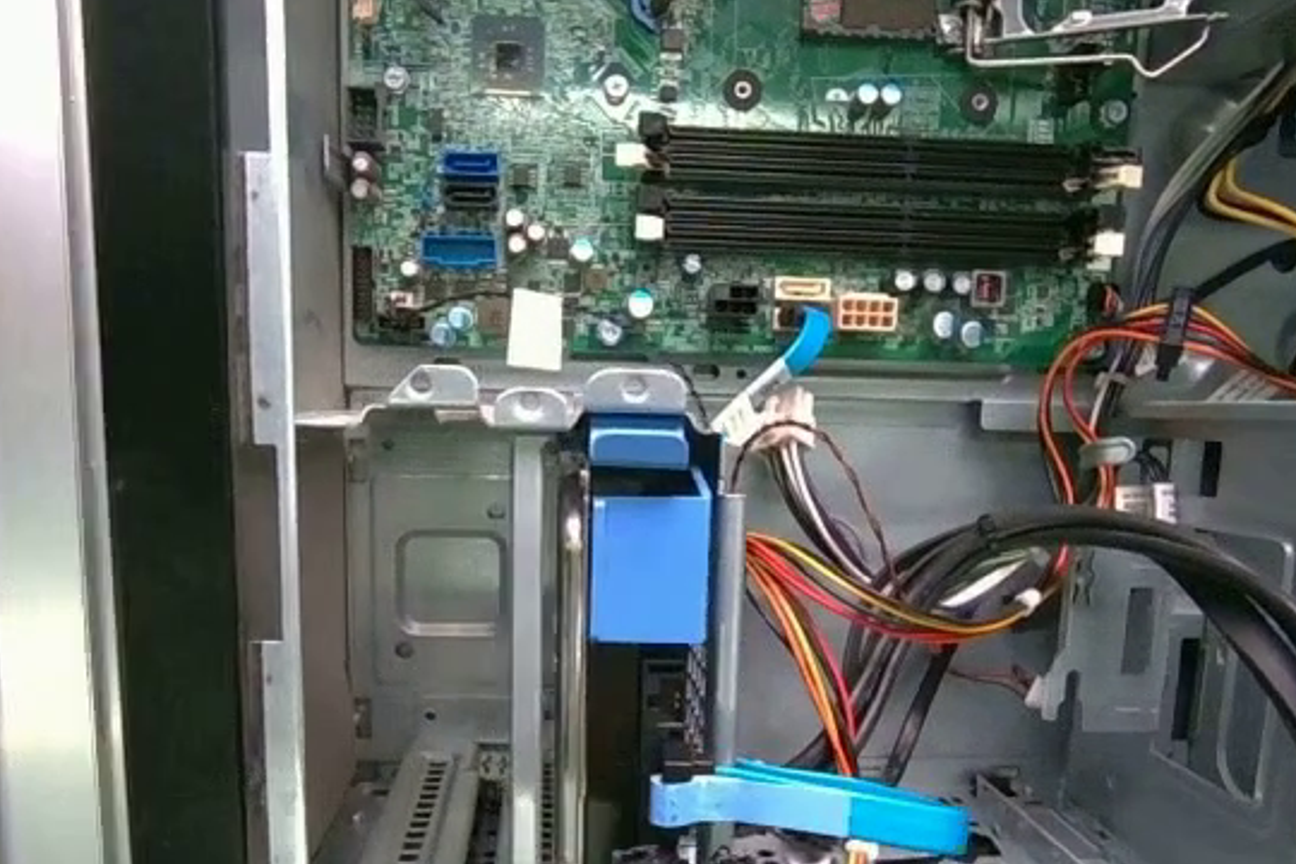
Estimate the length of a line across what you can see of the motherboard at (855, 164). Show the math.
Real size ≈ 23.6 cm
Edges: (349, 164), (1136, 164)
Size in the image = 1136 - 349 = 787 px
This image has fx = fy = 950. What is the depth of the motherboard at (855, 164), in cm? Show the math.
Depth = focal length * real size / size in the image = 950 * 23.6 / 787 = 28.5 cm
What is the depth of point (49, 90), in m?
0.296
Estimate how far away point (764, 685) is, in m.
0.330
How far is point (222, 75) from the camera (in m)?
0.139
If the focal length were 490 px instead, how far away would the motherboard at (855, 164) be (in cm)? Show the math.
Depth = focal length * real size / size in the image = 490 * 23.6 / 787 = 14.7 cm
